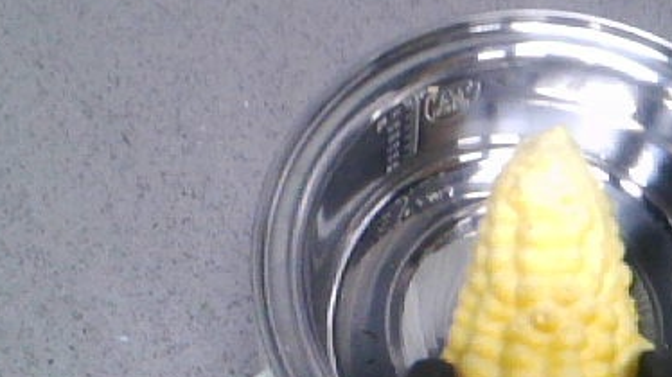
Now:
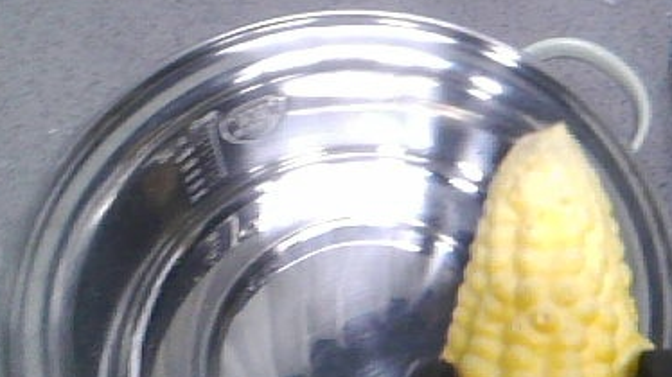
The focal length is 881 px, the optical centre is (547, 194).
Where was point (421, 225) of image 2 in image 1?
hidden
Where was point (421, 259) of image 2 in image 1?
hidden
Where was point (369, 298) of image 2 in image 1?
hidden
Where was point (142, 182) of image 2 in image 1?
[362, 144]
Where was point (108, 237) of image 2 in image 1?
[331, 189]
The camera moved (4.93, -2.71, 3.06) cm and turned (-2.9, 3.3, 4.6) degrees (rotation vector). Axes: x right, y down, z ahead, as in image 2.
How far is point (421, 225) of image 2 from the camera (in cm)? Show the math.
In image 1: hidden, so can't triangulate
Depth ≈ 42.2 cm
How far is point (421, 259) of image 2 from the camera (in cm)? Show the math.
In image 1: hidden, so can't triangulate
Depth ≈ 42.3 cm
